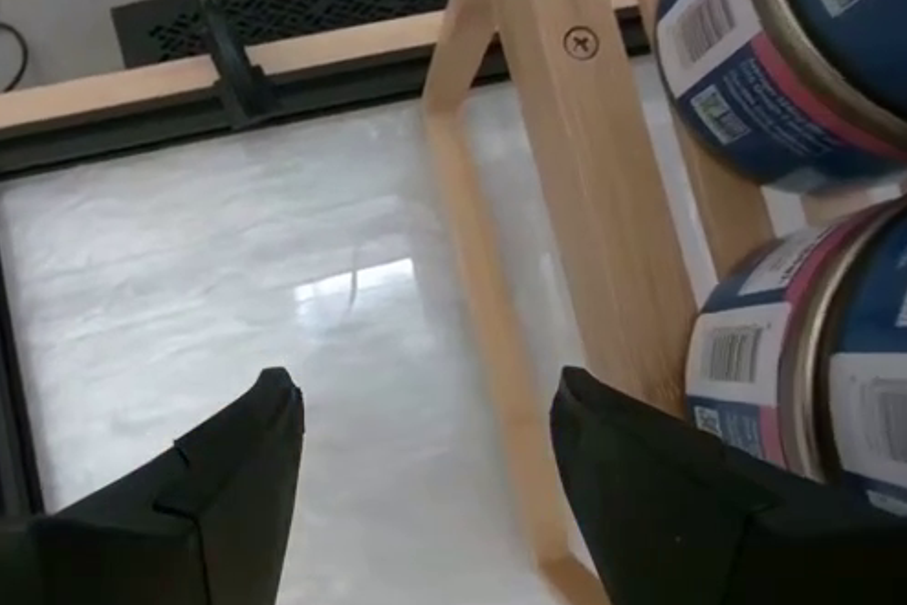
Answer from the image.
gripper translation to the can located at (770, 105) - 7.1 cm right; 5.1 cm up; 2.8 cm forward.
